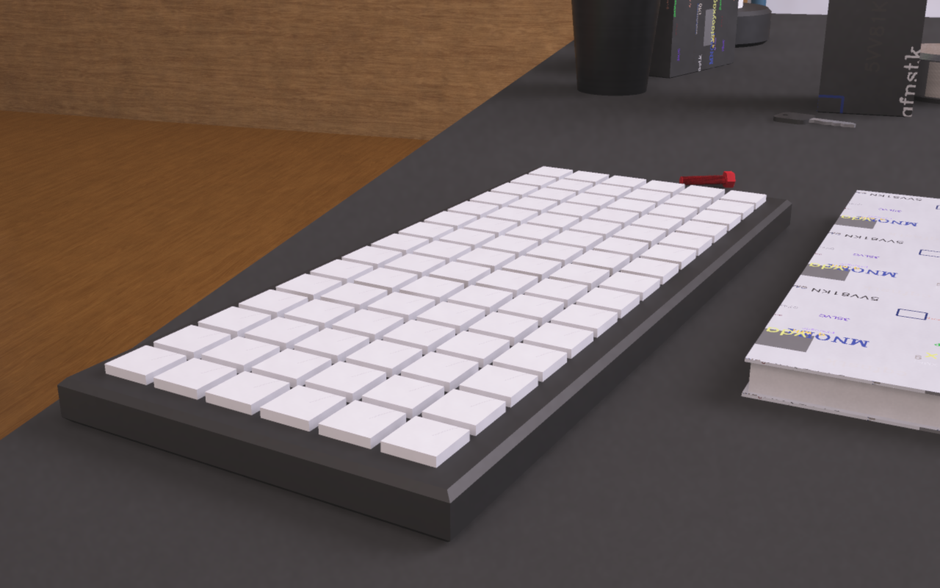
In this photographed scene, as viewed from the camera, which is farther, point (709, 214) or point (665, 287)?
point (709, 214)

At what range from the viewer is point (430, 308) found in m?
0.361

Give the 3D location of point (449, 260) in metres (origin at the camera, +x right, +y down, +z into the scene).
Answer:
(-0.007, -0.012, 0.406)

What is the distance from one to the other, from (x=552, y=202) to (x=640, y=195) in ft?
0.137

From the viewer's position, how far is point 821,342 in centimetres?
34.0

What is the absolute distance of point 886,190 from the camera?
0.565 metres

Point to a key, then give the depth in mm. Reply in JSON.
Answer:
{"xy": [808, 120], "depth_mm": 732}

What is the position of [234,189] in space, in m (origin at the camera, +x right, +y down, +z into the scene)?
(-0.746, -0.329, 3.480)

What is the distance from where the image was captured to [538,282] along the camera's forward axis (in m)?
0.388

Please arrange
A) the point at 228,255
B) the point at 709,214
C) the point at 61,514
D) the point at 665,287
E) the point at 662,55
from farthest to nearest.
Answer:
the point at 228,255
the point at 662,55
the point at 709,214
the point at 665,287
the point at 61,514

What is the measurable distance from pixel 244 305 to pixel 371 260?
6.0cm

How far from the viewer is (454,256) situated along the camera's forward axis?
408 millimetres

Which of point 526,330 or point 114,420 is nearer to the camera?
point 114,420

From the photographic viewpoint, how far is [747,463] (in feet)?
0.961

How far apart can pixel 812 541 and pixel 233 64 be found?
4331mm

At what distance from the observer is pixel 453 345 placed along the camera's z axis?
326 mm

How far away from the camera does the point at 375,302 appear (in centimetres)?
36.1

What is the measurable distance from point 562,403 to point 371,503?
6.4 cm
